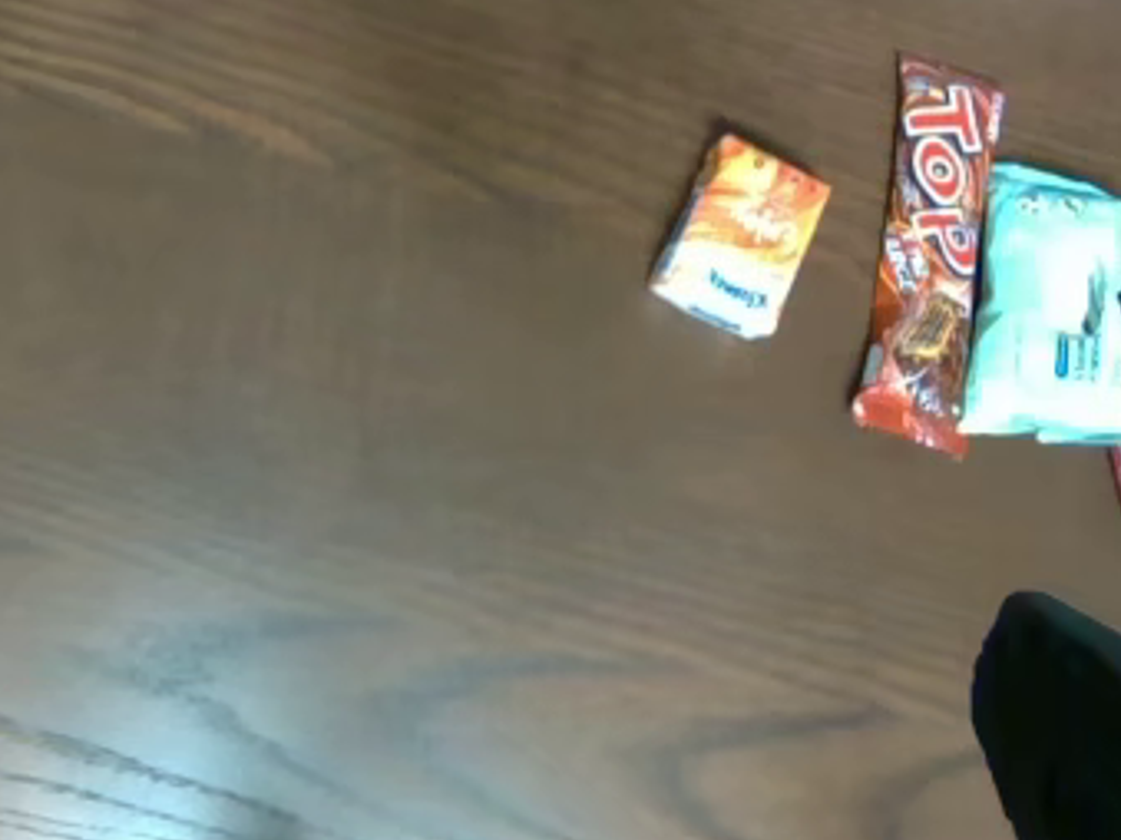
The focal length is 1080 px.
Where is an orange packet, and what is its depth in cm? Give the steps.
Location: (742, 233)
Edges: (704, 320), (777, 160)
Apparent size = sqrt((777 - 704)^2 + (320 - 160)^2) = 176 px
True size: about 7.7 cm
Distance = focal length * true size / apparent size = 1080 * 7.7 / 176 = 47.2 cm
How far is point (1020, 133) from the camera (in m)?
0.51
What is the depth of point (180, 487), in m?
0.45
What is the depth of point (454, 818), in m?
0.44
